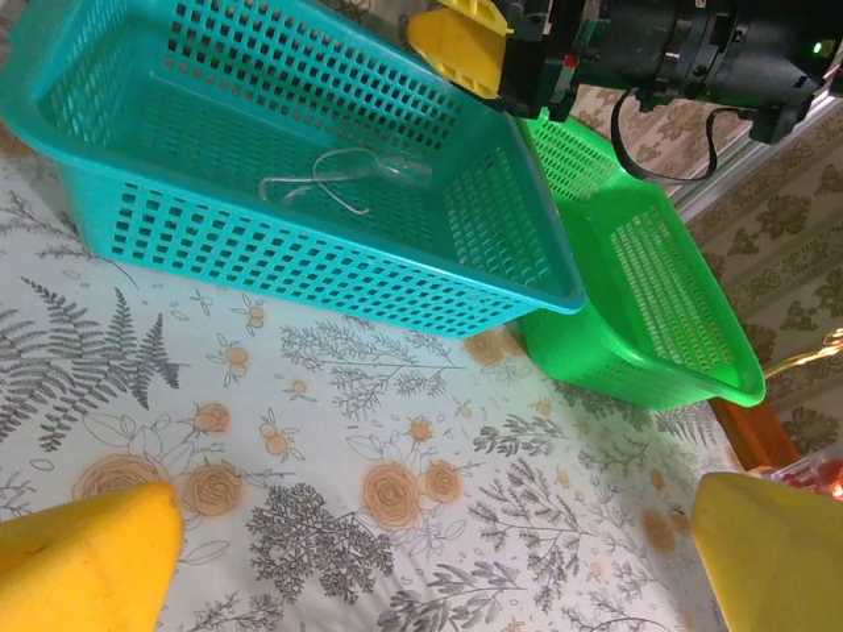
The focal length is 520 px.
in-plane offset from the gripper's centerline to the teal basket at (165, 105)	left: 206 mm / up: 47 mm
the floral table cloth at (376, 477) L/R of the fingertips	left
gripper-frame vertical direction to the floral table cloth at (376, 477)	down
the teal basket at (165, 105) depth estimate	395 mm
